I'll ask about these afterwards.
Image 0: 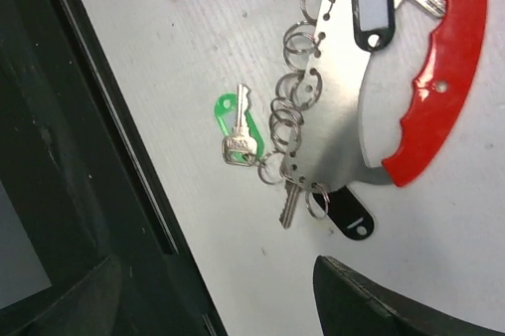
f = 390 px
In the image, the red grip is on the right.
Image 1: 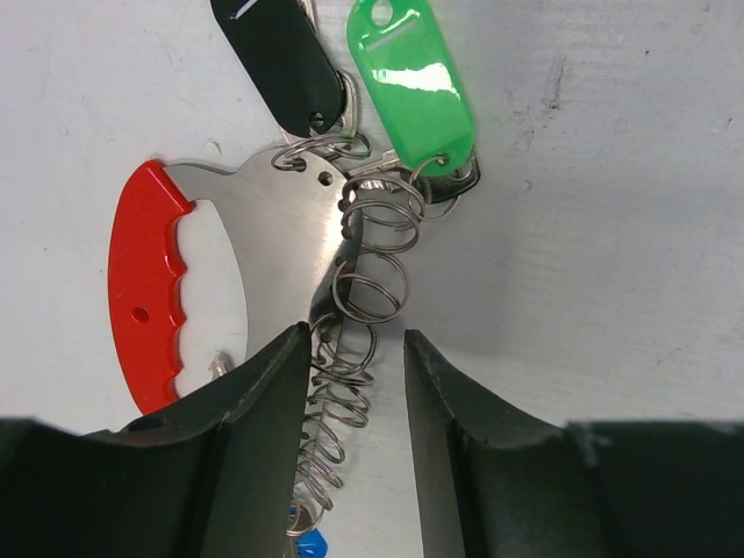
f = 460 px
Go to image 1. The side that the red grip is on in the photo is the left.
